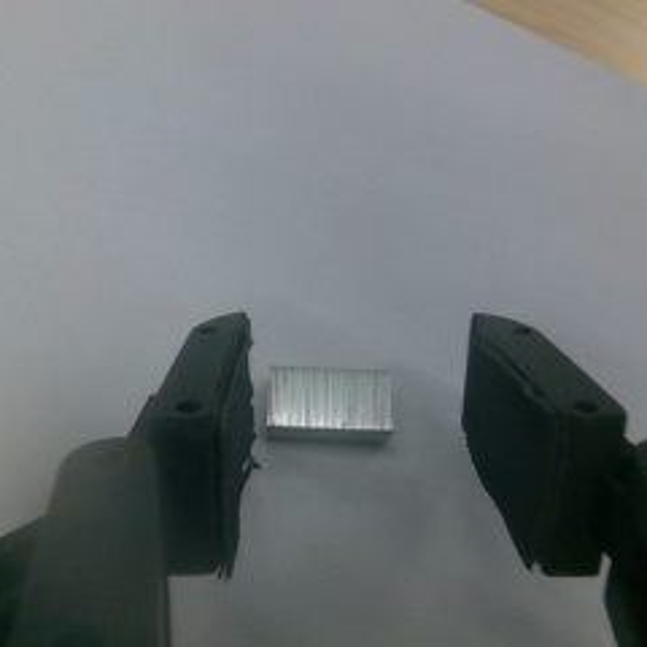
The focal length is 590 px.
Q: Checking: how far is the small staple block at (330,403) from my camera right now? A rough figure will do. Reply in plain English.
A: The small staple block at (330,403) sits about 0.11 metres away.
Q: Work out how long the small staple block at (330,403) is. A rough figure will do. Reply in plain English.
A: Approximately 0.02 metres.
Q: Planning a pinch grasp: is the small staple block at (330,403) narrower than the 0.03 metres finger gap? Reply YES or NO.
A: YES
